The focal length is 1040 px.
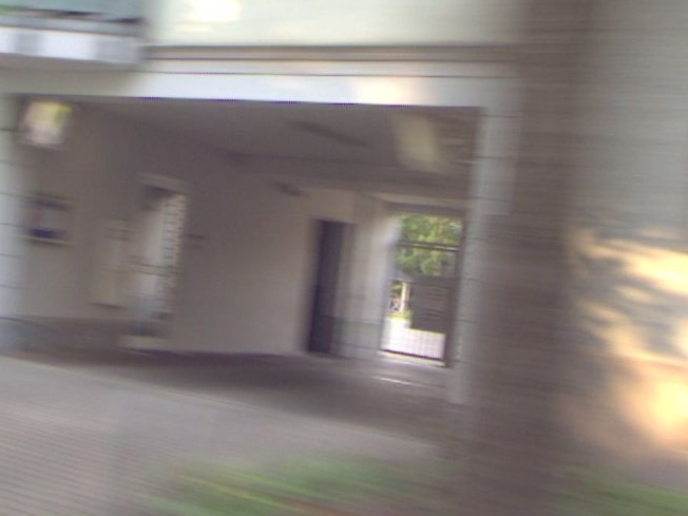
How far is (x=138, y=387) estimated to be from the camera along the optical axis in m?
9.75

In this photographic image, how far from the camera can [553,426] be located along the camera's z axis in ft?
7.04

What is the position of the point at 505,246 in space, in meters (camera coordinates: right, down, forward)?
(0.33, -0.02, 2.21)

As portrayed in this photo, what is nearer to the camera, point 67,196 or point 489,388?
point 489,388

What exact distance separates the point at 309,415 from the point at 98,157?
4.93 meters

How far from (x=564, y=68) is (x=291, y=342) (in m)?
15.5

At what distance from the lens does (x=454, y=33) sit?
2.35m

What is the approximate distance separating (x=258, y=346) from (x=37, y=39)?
757 centimetres

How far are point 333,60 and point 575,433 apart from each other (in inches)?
286

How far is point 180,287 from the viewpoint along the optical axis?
47.3 ft

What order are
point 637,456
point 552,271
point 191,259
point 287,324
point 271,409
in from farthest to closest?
point 287,324, point 191,259, point 271,409, point 637,456, point 552,271

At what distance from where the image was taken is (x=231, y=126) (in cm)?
1249

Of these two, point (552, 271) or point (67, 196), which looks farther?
point (67, 196)

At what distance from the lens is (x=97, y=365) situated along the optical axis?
1103 cm

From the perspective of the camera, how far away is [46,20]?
992 centimetres

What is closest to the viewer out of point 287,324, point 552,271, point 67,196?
point 552,271

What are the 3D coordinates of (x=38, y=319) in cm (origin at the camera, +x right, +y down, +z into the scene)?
(-355, 68, 1180)

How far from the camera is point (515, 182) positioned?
87.1 inches

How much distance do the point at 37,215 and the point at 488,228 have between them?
10154 mm

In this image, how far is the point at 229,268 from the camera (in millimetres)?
15479

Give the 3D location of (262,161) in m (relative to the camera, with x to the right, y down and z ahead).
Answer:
(-1.24, -1.38, 15.51)

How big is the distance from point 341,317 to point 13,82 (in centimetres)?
956

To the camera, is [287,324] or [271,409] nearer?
[271,409]
